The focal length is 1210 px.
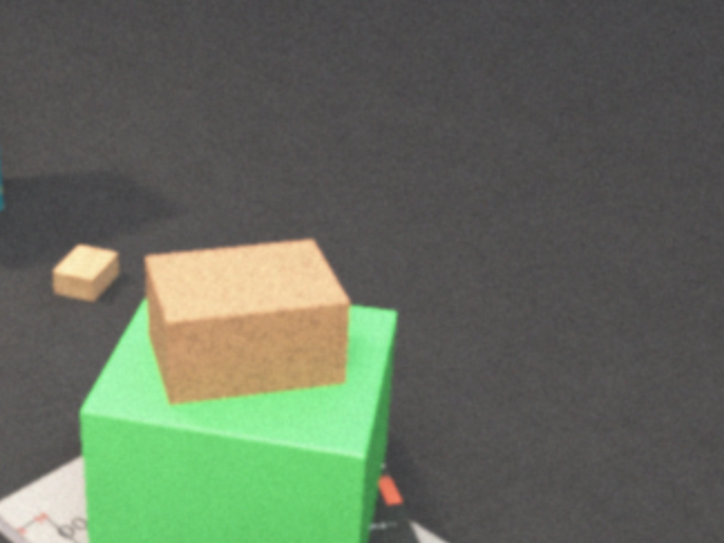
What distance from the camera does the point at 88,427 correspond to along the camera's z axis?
517 mm

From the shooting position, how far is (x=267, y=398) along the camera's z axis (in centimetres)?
53.0

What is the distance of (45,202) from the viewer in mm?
939

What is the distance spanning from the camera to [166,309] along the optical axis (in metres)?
0.506

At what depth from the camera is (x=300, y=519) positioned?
524mm

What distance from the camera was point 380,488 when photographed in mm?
616

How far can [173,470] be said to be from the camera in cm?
52.1

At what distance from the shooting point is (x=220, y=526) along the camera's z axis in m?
0.532
